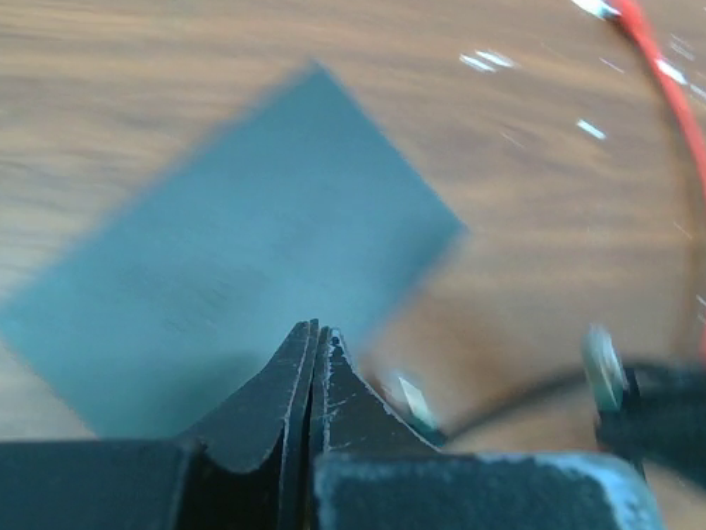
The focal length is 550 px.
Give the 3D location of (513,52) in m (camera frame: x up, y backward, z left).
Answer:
(0.116, -0.296, -0.088)

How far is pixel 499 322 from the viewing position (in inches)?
10.50

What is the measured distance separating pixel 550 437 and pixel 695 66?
25.1 centimetres

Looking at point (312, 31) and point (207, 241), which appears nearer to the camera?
point (207, 241)

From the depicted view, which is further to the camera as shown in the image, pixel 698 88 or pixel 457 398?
pixel 698 88

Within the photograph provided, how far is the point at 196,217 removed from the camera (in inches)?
8.03

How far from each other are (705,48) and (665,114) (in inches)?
2.59

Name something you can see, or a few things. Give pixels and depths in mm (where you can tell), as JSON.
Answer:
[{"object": "switch", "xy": [605, 368], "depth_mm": 201}, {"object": "red cable", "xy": [694, 145]}]

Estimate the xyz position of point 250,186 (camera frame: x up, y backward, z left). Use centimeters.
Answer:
(3.0, -21.2, 4.0)

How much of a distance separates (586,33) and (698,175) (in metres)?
0.108

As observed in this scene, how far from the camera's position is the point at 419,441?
0.077 m

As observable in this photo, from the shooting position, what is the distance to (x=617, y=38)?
32.2 centimetres

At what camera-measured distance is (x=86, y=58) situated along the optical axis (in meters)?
0.225

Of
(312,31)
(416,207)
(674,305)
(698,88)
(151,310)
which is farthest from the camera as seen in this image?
(698,88)

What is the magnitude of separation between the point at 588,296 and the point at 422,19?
0.168 m

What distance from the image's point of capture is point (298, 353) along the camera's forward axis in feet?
0.391

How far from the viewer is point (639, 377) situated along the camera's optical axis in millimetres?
202

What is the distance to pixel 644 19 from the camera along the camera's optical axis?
0.332 meters
